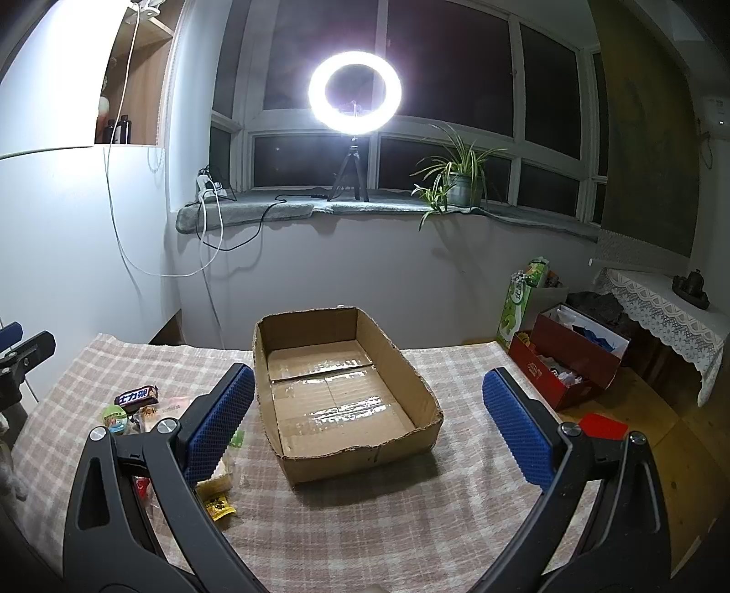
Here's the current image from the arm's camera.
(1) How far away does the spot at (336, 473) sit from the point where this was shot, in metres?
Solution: 0.22 metres
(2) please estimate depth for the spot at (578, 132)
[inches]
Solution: 53 inches
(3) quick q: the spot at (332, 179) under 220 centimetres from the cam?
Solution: yep
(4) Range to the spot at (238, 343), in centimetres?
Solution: 83 centimetres
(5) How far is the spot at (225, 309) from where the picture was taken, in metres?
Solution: 0.79 metres
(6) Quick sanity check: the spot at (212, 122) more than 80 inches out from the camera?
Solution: nope
